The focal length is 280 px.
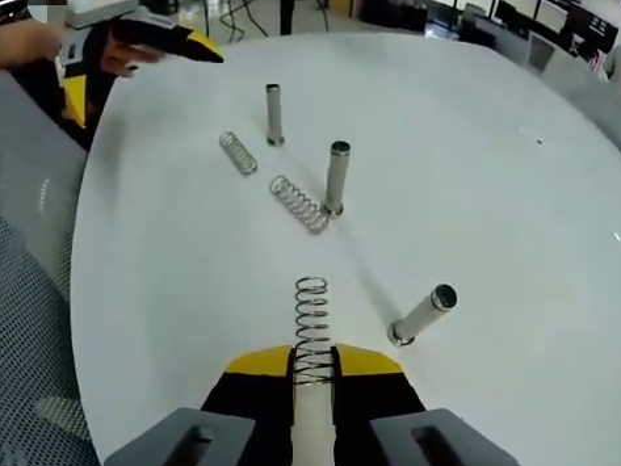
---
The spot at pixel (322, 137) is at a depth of 25.7 centimetres.
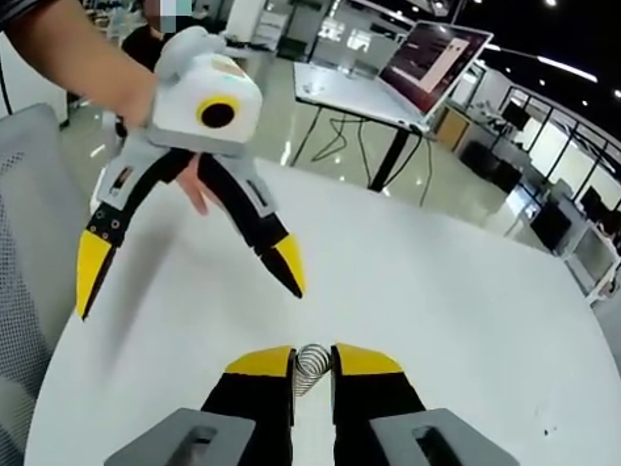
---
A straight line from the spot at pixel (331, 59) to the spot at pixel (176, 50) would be 508.2 centimetres long.
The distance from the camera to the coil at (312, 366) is 11.3 centimetres.
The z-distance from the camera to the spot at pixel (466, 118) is 380.8 centimetres.
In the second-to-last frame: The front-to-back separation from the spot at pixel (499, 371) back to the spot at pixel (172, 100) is 17.8 centimetres.
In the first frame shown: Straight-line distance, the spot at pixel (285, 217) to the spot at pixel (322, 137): 10.6 centimetres.
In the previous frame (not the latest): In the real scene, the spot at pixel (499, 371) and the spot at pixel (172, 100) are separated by 44.1 centimetres, point to point.
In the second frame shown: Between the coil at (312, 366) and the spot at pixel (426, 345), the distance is 23.6 centimetres.
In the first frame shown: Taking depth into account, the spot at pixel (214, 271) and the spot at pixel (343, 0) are 496.1 centimetres apart.
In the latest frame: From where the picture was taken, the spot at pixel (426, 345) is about 29.0 centimetres away.
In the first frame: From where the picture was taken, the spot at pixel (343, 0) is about 332.0 centimetres away.
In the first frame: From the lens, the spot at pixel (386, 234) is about 19.1 centimetres away.
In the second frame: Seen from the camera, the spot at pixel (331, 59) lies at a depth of 424.6 centimetres.
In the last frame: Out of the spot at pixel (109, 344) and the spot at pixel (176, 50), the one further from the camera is the spot at pixel (109, 344).
